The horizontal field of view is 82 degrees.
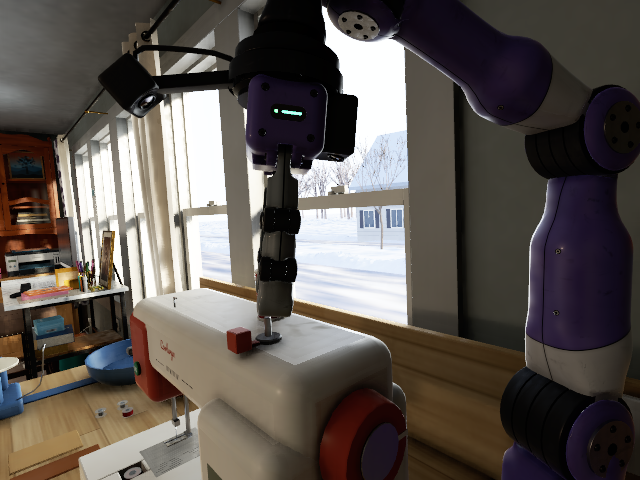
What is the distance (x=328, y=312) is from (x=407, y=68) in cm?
48.1

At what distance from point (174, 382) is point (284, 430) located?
201mm

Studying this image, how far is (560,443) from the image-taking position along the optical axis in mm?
267

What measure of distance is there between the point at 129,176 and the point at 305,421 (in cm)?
223.1

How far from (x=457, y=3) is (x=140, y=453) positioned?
62.0 centimetres

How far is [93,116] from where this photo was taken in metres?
2.549

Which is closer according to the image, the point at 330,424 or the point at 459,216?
the point at 330,424

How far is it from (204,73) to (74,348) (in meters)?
2.291

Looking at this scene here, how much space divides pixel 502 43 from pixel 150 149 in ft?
4.237

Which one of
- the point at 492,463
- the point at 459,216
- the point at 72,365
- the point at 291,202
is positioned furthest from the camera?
the point at 72,365

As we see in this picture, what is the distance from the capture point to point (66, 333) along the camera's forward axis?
1.953 metres

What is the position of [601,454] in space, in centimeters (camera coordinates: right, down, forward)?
(20.2, 15.4, 26.5)

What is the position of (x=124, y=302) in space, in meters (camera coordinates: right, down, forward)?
(-1.126, 0.360, 2.123)

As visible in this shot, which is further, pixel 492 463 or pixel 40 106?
pixel 40 106

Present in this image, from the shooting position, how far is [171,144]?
161.2cm

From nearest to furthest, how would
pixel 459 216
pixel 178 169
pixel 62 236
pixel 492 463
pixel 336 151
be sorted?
pixel 336 151 < pixel 492 463 < pixel 459 216 < pixel 178 169 < pixel 62 236

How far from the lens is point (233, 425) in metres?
0.268

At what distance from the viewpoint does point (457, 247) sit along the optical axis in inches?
24.07

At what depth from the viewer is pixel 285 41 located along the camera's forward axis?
0.642 ft

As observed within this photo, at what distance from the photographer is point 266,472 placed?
0.228 meters

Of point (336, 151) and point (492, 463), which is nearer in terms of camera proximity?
point (336, 151)

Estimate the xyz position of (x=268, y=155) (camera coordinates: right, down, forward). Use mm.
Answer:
(-28, -46, 201)

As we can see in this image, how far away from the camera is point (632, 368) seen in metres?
0.466
